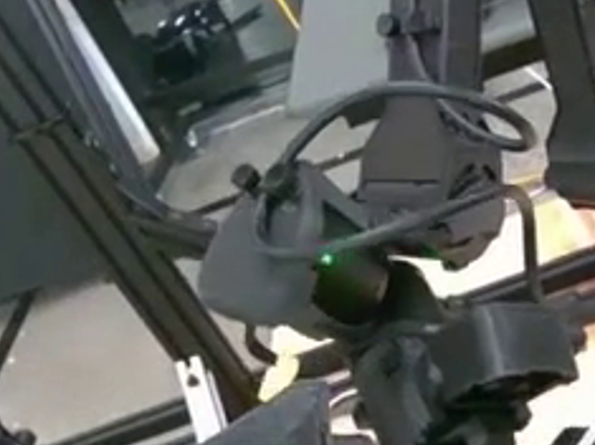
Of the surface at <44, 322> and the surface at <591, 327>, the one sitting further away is the surface at <44, 322>.
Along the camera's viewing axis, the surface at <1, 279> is 323.8 cm out.
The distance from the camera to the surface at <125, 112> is 345.1 cm.
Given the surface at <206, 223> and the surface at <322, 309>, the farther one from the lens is the surface at <206, 223>.
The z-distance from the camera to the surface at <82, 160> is 62.6 cm.
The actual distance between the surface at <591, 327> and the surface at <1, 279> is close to 291.3 cm.
